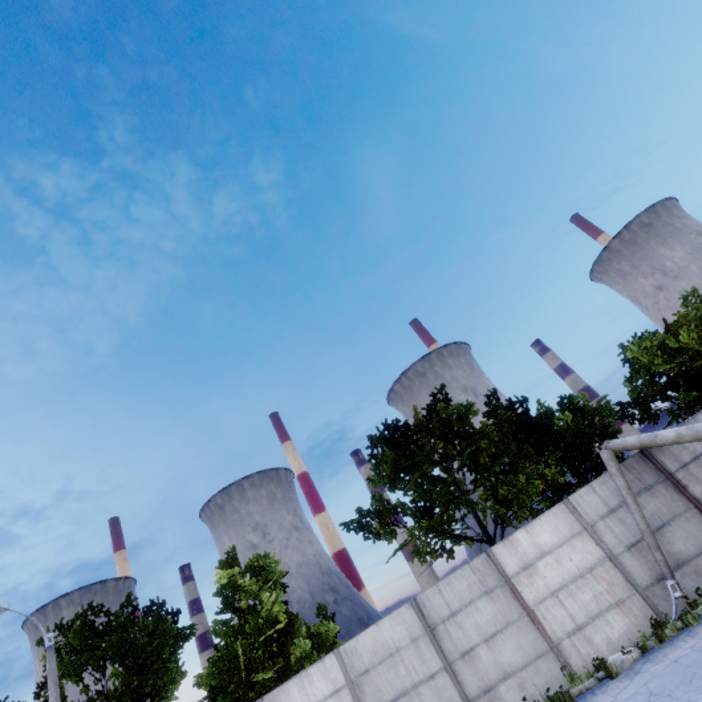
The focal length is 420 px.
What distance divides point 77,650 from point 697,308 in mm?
29987

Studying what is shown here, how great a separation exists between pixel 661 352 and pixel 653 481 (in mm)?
6552

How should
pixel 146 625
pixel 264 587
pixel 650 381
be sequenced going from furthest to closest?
1. pixel 146 625
2. pixel 650 381
3. pixel 264 587

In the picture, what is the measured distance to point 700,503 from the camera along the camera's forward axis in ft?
42.1

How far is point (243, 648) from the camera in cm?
1535

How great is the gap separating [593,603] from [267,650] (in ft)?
37.0

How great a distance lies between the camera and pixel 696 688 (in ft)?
27.1

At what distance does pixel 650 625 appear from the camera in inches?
444

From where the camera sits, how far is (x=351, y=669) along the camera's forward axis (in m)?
13.5

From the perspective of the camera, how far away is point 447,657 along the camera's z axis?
13.0 metres

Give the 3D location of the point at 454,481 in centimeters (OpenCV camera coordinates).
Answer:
(405, 514, 1706)

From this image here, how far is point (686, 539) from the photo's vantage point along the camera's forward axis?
41.3 ft

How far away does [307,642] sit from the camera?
643 inches

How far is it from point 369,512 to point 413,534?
2194 millimetres

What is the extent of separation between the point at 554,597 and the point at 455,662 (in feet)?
11.4

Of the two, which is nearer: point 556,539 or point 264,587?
point 556,539

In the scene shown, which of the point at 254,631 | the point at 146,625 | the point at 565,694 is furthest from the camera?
the point at 146,625

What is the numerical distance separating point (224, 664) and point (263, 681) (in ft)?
4.84

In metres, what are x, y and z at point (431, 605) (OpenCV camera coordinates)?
(2.53, 8.05, 13.72)

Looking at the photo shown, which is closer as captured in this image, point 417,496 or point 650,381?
point 417,496

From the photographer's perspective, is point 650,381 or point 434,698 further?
point 650,381

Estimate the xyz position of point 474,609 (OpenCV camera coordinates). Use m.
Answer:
(3.75, 7.93, 13.36)

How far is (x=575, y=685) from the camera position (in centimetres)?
1183
